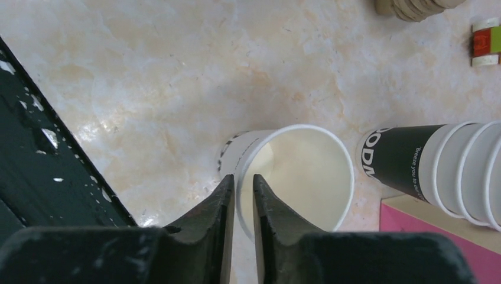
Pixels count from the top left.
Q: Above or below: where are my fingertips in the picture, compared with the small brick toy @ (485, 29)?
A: below
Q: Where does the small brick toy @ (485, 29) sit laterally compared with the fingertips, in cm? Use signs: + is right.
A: 32
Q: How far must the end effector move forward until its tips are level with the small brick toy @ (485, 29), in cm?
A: 26
